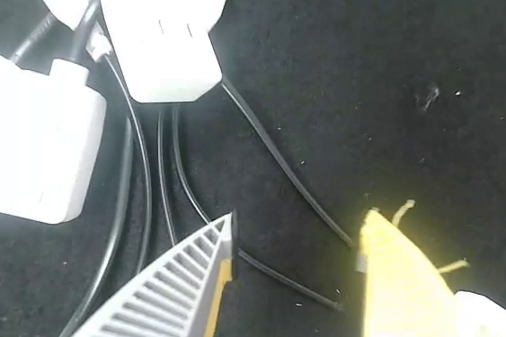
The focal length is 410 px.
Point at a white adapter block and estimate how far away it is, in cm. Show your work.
Pixel: (52, 115)
Edges: (53, 63), (53, 223)
Span in the image = 223 - 63 = 160 px
True span ≈ 5.8 cm
Depth = focal length × true span / span in the image = 410 × 5.8 / 160 = 14.9 cm
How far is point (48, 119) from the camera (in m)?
0.143
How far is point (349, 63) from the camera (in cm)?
18.9
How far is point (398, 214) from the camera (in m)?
0.179
